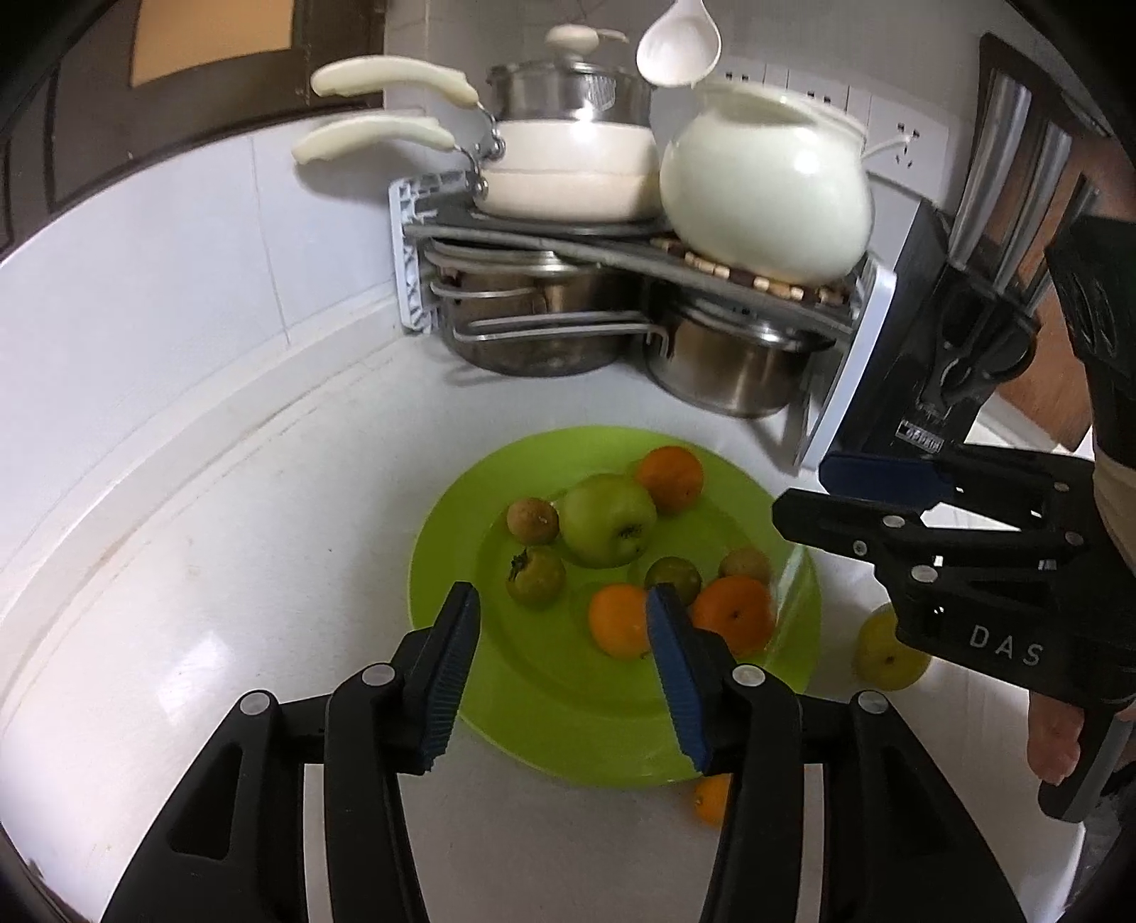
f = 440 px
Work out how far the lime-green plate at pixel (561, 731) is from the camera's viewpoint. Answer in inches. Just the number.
6

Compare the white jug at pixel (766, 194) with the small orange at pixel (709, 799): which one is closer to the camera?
small orange

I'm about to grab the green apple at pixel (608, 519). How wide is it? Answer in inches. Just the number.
2

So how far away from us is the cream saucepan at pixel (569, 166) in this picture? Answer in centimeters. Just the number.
26

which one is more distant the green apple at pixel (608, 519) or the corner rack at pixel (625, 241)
corner rack

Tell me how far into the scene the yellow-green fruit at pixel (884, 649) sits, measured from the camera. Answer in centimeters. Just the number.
17

